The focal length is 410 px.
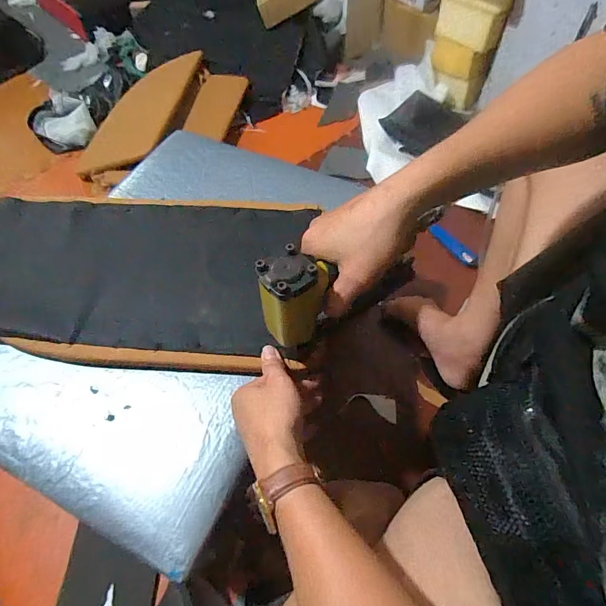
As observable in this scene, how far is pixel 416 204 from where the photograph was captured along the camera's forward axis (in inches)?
13.34

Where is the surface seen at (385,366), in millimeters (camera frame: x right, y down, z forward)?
(150, 118, 750)

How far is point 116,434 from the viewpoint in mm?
421

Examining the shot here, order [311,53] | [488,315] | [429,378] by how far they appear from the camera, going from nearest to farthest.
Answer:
1. [488,315]
2. [429,378]
3. [311,53]

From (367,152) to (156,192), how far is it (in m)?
0.612

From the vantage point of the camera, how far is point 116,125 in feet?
3.549

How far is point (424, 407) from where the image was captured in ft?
2.317

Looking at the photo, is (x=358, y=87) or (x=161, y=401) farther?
(x=358, y=87)

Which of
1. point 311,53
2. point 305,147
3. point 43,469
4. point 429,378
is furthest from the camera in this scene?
point 311,53

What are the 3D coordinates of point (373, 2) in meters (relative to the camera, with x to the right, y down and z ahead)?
(0.273, -1.185, 1.666)

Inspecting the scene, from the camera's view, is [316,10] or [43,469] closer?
[43,469]

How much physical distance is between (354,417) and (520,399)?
410mm

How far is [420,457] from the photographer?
25.70 inches

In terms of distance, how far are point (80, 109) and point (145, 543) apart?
1158mm

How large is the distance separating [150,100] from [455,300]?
3.131ft

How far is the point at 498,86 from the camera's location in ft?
3.512

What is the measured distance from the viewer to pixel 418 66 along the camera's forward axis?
1.170 m

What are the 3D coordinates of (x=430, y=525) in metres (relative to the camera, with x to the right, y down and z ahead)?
(0.113, 0.198, 0.360)

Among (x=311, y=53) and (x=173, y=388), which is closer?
(x=173, y=388)

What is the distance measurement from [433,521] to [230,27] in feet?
4.495

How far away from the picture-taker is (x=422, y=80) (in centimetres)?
113.9

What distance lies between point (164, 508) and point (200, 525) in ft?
0.130

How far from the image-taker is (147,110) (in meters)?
1.109
